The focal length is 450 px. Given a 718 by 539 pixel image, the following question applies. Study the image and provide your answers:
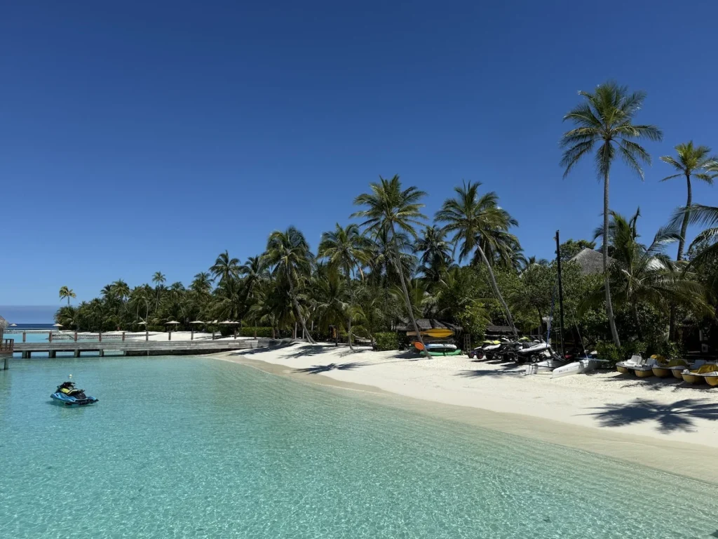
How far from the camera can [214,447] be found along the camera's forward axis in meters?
11.8

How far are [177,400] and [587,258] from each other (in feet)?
108

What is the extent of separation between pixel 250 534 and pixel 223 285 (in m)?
59.9

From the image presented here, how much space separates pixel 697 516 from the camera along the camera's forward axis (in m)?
7.30

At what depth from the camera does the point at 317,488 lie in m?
8.83

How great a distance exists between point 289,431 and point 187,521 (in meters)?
5.88

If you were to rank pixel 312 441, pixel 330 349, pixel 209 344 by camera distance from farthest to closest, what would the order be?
1. pixel 209 344
2. pixel 330 349
3. pixel 312 441

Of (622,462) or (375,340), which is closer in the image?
(622,462)

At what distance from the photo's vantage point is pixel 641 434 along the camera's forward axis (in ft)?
37.7

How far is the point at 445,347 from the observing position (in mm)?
28734

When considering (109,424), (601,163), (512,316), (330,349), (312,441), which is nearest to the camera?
(312,441)

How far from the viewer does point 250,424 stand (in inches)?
564

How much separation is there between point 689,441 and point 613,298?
9974 mm

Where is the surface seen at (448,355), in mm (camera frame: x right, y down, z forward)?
(5561, 5343, 28234)

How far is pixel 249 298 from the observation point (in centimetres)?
5853

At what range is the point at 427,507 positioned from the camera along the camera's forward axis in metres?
7.91

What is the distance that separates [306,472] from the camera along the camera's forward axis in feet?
32.0

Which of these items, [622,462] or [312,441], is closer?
[622,462]

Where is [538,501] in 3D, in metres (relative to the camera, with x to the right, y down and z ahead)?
(3.18, 4.12, 8.06)

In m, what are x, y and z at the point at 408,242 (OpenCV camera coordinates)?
(4.22, -2.31, 38.78)

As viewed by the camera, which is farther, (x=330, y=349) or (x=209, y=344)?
(x=209, y=344)

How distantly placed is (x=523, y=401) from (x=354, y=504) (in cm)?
978

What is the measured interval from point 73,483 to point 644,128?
76.0ft
